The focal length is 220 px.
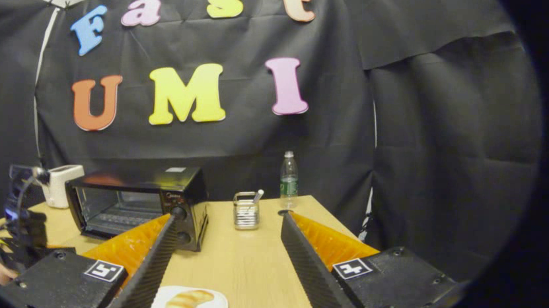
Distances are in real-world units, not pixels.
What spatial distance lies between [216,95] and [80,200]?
0.724 metres

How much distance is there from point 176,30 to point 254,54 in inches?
16.65

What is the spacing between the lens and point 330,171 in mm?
977

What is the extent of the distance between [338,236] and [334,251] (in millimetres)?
17

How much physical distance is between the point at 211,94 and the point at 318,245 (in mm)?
890

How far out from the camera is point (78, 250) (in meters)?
0.294

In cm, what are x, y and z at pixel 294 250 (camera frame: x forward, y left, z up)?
(12.4, -1.6, -7.1)

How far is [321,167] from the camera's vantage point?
96.9 cm

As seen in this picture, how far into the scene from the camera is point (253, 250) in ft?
1.510

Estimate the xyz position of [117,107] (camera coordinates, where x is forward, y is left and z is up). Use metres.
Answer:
(0.754, 0.709, 0.233)

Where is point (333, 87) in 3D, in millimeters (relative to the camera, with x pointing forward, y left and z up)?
(952, -298, 351)

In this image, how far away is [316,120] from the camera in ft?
3.108

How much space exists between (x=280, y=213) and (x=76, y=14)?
1657 mm

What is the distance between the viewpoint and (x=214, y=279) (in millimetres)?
340

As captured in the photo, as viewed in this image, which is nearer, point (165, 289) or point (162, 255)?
point (162, 255)

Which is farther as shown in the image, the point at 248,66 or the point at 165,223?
the point at 248,66

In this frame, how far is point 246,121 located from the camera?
0.894 metres

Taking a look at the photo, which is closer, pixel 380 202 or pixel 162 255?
pixel 162 255

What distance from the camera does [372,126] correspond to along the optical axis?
97.2 cm

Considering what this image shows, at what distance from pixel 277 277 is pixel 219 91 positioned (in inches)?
32.80

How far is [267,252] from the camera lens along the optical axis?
0.454 meters

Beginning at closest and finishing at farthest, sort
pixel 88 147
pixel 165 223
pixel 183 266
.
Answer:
pixel 165 223 < pixel 183 266 < pixel 88 147

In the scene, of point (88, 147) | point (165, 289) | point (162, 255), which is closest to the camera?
point (162, 255)
